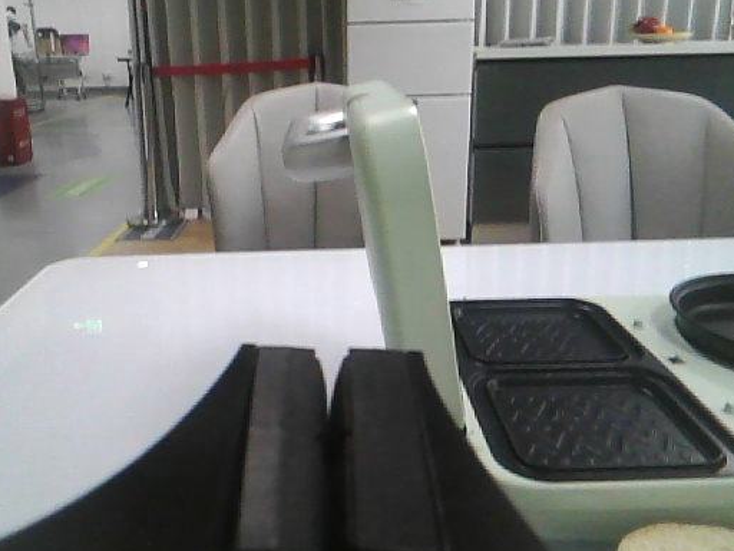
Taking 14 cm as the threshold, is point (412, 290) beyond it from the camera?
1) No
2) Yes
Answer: 2
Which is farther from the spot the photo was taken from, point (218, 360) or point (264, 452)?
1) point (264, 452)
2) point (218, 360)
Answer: 2
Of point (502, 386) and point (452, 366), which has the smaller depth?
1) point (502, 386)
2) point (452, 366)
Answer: 2
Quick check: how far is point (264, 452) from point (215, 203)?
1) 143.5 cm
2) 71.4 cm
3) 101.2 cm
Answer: 1
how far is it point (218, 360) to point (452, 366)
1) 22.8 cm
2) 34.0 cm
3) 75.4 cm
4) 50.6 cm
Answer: 2
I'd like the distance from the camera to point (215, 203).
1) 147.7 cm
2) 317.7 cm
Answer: 1
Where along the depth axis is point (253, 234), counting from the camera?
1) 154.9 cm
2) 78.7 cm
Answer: 1
